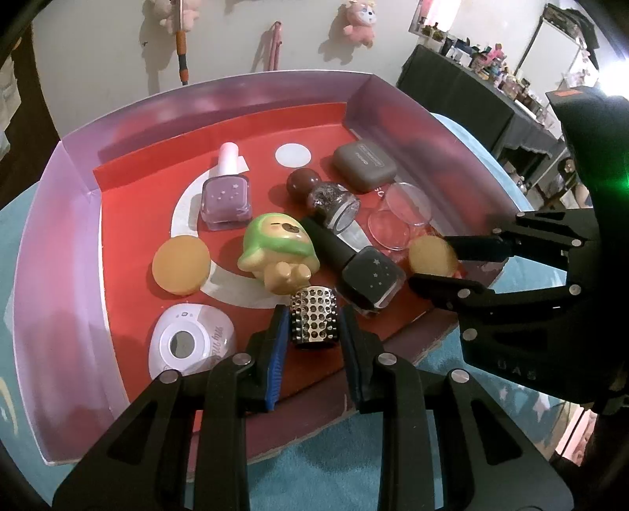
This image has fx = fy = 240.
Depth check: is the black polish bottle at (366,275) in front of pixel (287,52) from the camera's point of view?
yes

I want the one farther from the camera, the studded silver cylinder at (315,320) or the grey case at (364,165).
the grey case

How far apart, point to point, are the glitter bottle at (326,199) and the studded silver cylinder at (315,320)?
8.0 centimeters

